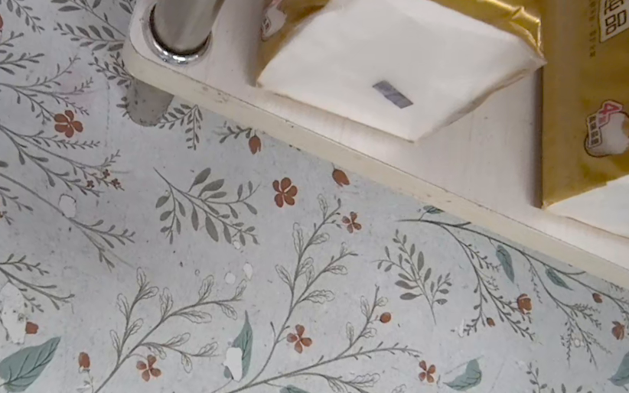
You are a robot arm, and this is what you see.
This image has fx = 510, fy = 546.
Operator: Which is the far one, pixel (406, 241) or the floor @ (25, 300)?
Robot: Pixel (406, 241) is the more distant one.
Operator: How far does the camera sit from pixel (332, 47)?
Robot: Roughly 21.2 cm from the viewpoint.
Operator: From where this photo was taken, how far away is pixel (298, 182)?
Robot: That's 31.1 cm.
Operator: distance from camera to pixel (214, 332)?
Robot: 25.9 cm.
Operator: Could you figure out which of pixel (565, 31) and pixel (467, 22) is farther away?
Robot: Farther: pixel (565, 31)
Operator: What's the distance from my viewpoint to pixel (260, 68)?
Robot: I'd estimate 22.6 cm.
